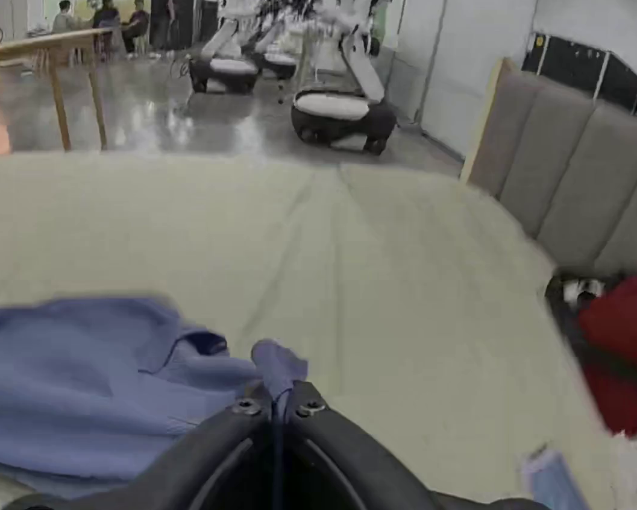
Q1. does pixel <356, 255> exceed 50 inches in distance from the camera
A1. No.

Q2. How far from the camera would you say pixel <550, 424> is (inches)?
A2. 12.8 inches.

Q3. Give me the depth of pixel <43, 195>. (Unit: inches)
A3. 20.7 inches.

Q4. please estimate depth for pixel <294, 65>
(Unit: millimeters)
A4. 4062 millimeters.

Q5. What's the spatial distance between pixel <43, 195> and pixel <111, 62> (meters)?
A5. 6.187 meters.

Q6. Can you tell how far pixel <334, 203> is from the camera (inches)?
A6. 26.4 inches.

